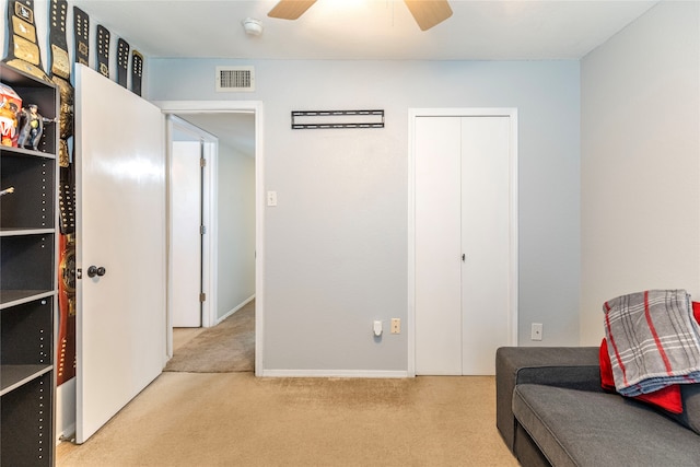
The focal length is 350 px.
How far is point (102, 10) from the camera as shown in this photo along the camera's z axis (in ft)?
6.78

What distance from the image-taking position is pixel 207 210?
4016mm

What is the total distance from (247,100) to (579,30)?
2.30 m

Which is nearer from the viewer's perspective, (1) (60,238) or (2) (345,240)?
(1) (60,238)

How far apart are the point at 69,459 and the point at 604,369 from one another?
8.78 feet

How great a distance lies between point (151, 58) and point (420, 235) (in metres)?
2.45

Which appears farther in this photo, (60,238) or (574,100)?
(574,100)

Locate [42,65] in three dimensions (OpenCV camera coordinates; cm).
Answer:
(-158, -86, 180)

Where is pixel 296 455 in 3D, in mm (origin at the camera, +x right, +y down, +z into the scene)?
(-273, 1141, 1802)

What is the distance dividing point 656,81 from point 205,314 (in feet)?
14.2

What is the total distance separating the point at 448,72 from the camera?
2.67 meters

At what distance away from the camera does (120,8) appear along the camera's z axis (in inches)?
80.3

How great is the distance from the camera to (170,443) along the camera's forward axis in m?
1.91

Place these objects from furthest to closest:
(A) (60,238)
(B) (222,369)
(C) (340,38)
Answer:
(B) (222,369), (C) (340,38), (A) (60,238)

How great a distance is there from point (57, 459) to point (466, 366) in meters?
2.57

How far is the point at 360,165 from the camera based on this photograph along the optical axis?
268 centimetres

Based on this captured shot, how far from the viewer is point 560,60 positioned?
2656 mm

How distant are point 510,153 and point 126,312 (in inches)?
115

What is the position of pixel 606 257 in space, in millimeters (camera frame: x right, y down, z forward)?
(1746, 164, 2387)

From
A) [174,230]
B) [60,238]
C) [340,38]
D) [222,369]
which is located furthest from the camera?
[174,230]

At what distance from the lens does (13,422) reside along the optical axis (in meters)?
1.55

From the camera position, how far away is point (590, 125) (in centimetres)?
255
